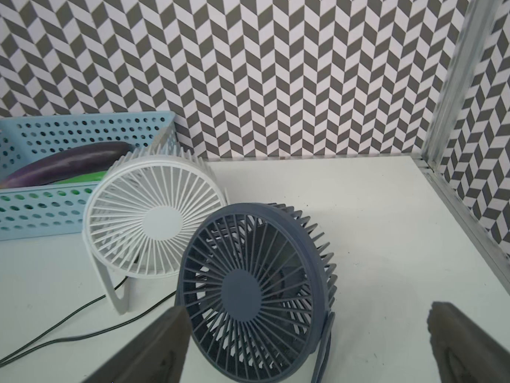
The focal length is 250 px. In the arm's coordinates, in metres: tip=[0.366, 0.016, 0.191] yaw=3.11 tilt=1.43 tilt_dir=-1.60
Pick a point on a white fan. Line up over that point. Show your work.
White fan: pixel (153, 199)
Spot straight below the gripper: below the image
Offset right in the image ≈ -0.145 m
Offset up in the image ≈ 0.141 m
Image right, in the arm's axes = (cos(yaw), sin(yaw)) = (cos(3.11), sin(3.11)) = (-1.000, 0.032)
Image up, in the arm's axes = (-sin(yaw), cos(yaw)) = (-0.032, -1.000)
Move = offset right × image right + offset up × image up = -0.145 × (-1.000, 0.032) + 0.141 × (-0.032, -1.000) = (0.140, -0.146) m
Goal = tip + move = (0.366, 0.016) + (0.140, -0.146) = (0.506, -0.130) m
Length of the move = √(0.140² + (-0.146)²) = 0.202 m
Lined up before moving (within 0.02 m)? 0.202 ≥ 0.02, so no
